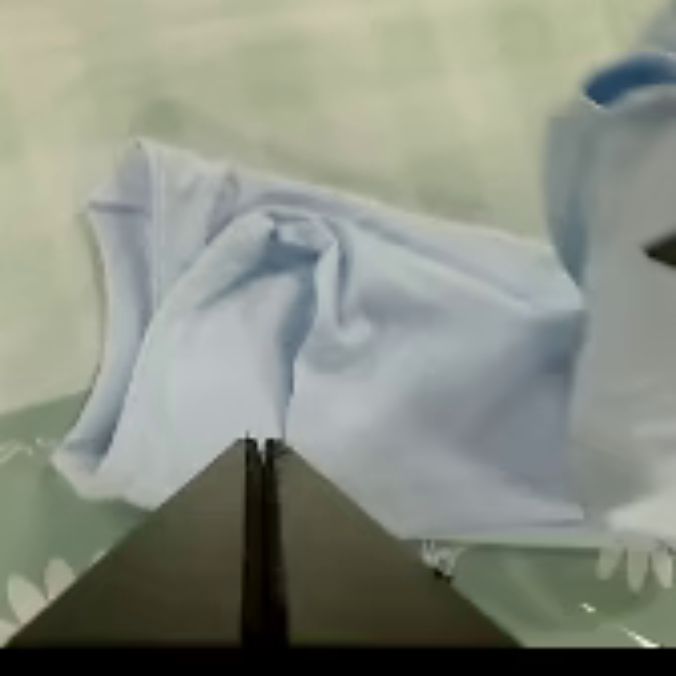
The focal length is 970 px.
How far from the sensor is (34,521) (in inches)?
16.79

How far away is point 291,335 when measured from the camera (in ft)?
1.534

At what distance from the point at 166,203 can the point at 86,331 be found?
7.4 centimetres

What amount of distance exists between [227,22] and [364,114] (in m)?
0.085

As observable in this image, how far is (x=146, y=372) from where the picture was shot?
1.462ft

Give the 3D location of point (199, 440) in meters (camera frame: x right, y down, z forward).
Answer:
(-0.064, 0.048, 0.445)

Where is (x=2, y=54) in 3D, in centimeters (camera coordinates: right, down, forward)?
(-15.6, -13.2, 43.9)

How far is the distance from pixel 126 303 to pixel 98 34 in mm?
131

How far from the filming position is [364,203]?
490 mm

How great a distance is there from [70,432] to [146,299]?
72 mm

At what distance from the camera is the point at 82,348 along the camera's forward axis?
1.453ft

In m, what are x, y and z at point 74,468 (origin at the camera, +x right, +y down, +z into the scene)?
(-0.120, 0.060, 0.435)

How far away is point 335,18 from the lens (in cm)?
50.5

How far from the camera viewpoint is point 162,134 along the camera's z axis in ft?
1.528

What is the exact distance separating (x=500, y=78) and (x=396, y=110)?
68mm

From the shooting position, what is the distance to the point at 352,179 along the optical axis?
503 millimetres

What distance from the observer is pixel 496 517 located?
0.482 m

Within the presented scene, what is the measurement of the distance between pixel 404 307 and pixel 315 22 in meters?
0.157
